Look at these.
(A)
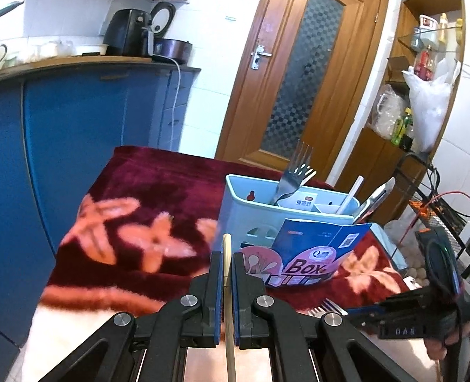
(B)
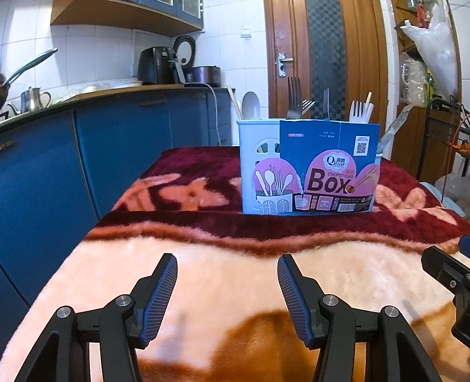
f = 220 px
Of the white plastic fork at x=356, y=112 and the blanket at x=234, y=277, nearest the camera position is the blanket.
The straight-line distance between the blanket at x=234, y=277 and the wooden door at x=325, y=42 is 157.6 cm.
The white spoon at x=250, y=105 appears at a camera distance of 26.6 cm.
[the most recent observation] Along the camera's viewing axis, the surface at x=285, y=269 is 10.2 cm out.
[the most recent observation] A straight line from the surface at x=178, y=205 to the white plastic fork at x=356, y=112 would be 29.7 cm long.
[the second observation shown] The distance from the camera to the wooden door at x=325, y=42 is 112.6 cm.
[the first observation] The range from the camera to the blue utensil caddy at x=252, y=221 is 20.4 cm.
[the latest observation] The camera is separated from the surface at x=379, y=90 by 112.9 cm.
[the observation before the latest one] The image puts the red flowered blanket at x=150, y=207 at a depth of 30.7 cm.
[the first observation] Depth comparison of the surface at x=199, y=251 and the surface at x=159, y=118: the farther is the surface at x=159, y=118.
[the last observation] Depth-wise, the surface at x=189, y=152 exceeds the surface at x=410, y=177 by 15.8 cm.
